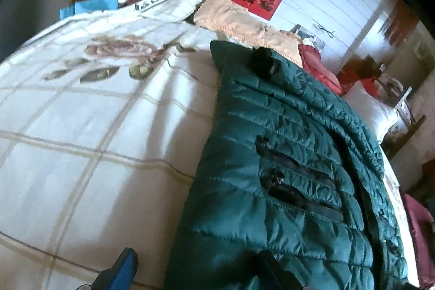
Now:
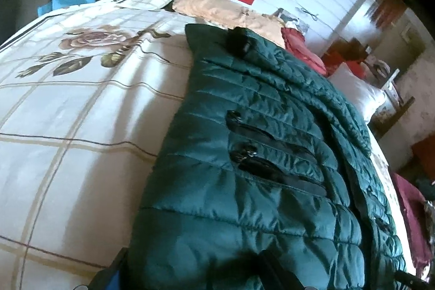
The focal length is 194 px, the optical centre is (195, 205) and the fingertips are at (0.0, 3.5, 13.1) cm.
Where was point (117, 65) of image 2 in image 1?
[147, 79]
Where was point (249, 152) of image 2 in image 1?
[278, 178]
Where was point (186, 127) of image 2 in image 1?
[221, 152]
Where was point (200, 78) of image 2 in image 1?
[230, 99]
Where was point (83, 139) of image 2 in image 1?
[115, 153]
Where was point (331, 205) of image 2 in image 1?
[347, 229]
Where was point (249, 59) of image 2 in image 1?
[275, 82]
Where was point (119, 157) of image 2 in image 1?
[153, 175]
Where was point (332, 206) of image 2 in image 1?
[348, 231]
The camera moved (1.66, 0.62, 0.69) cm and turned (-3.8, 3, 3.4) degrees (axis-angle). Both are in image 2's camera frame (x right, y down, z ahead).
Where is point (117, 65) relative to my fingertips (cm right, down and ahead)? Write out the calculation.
In image 1: (147, 79)
Lens distortion: too large to triangulate
Estimated depth ≈ 19.8 cm
Right of the camera ≈ -10.6 cm
Down from the camera ≈ -19.0 cm
Offset = (right, down, depth) − fingertips = (-10.6, -19.0, 19.8) − (0.0, 3.5, 13.1) = (-10.6, -22.5, 6.7) cm
If I closed now, would that point be between the fingertips? no
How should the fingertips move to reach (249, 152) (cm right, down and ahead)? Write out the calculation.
In image 1: (278, 178)
Lens distortion: too large to triangulate
Estimated depth ≈ 15.1 cm
Right of the camera ≈ 4.4 cm
Down from the camera ≈ -4.3 cm
Offset = (right, down, depth) − fingertips = (4.4, -4.3, 15.1) − (0.0, 3.5, 13.1) = (4.4, -7.8, 2.0) cm
If I closed now, would that point be between the fingertips? no
